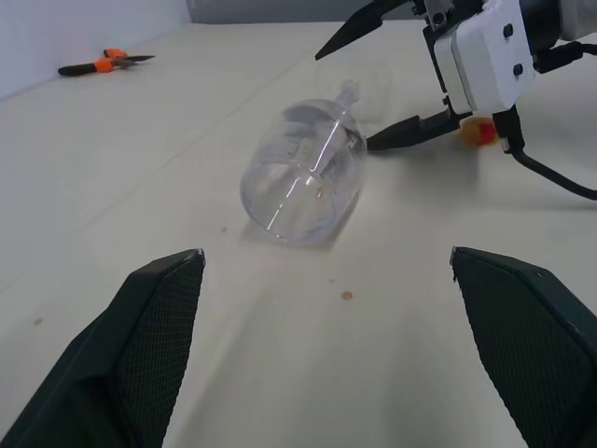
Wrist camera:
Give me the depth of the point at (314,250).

21.7 cm

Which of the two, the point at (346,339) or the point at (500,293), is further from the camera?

the point at (346,339)

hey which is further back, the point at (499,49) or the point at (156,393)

the point at (499,49)

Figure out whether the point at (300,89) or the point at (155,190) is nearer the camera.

the point at (155,190)

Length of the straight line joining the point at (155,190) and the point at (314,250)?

14.6 cm

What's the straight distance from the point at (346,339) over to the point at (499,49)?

15.1 cm

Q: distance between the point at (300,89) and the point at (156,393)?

40.0 cm

